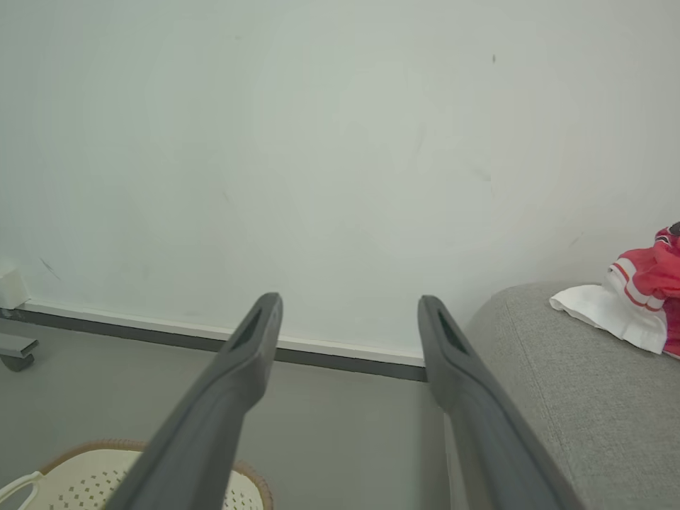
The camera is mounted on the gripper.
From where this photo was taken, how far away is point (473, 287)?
I'd say 601 millimetres.
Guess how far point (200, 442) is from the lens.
Its depth is about 62 millimetres.
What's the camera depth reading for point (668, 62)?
Point (668, 62) sits about 413 millimetres away.
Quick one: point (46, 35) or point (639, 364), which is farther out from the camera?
That would be point (46, 35).
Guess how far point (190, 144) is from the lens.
Maybe 592 millimetres.
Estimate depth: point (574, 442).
Looks like 234 millimetres.
